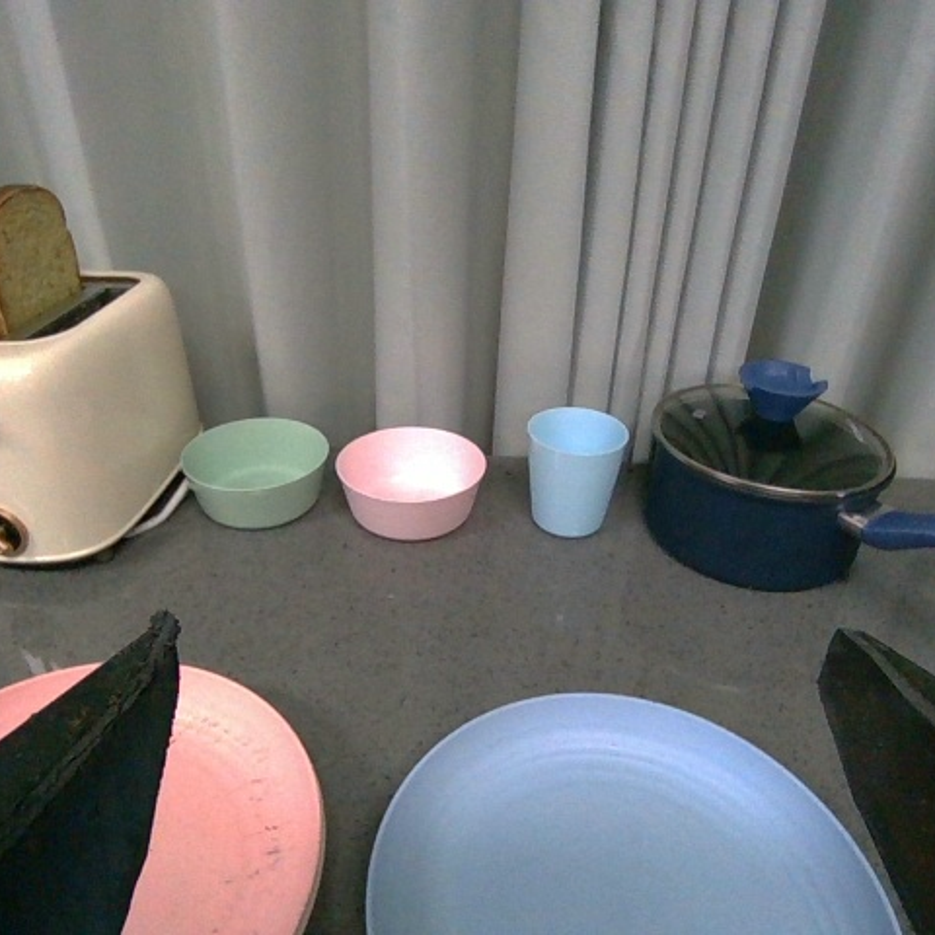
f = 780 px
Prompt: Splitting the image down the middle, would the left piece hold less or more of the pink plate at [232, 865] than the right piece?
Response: more

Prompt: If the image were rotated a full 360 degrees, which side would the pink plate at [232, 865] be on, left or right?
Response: left

